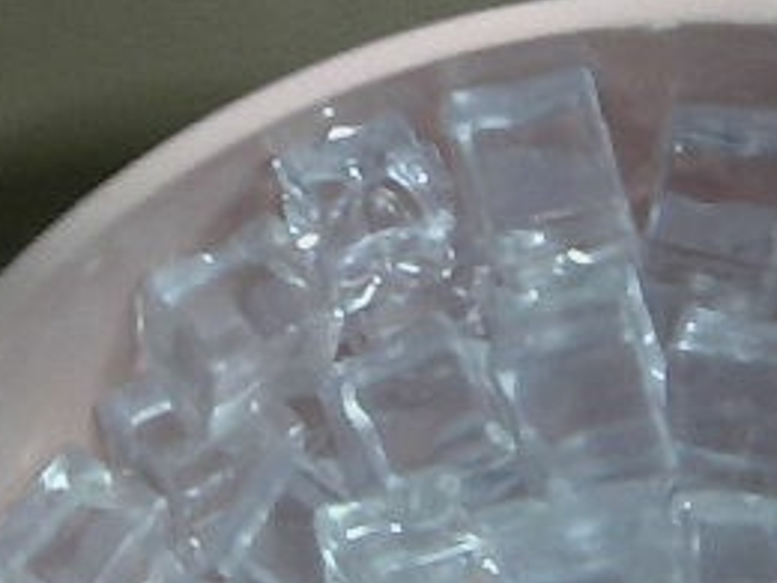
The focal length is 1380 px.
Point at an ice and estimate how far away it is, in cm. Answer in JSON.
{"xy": [757, 387], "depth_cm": 19.0}
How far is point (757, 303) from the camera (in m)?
0.193
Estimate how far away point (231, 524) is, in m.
0.197
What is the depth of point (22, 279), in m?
0.141
